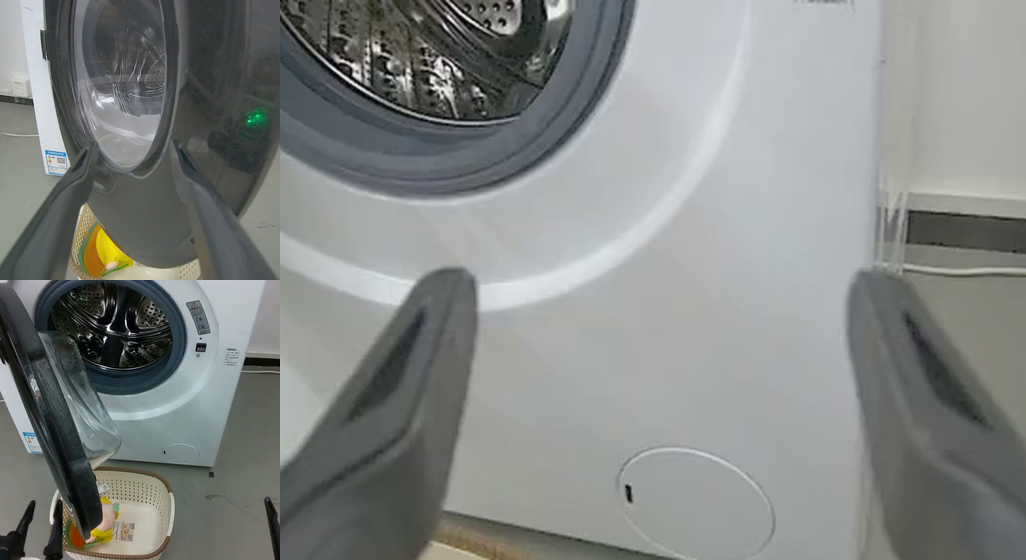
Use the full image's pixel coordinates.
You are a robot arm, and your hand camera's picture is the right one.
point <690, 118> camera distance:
512 mm
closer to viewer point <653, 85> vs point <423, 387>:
point <423, 387>
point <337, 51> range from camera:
687 mm
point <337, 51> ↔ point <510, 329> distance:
258 mm
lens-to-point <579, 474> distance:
674 mm
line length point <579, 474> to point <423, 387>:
594 mm
